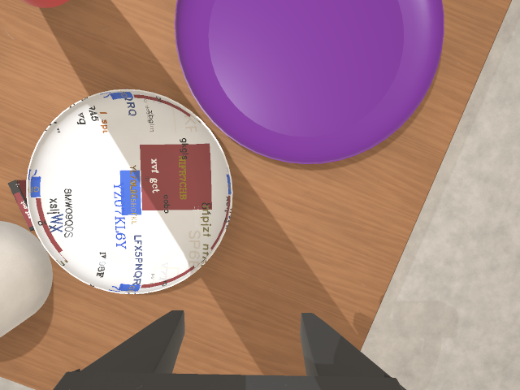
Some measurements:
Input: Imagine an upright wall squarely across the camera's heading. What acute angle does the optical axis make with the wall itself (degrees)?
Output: 4 degrees
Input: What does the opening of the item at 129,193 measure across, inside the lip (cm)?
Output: 21cm
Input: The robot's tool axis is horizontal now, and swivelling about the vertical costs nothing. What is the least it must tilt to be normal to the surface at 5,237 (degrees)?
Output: 2 degrees
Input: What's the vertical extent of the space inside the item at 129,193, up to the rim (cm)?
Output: 2cm
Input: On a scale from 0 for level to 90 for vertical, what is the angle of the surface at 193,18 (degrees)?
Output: 25 degrees
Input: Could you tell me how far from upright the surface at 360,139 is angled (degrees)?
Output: 62 degrees
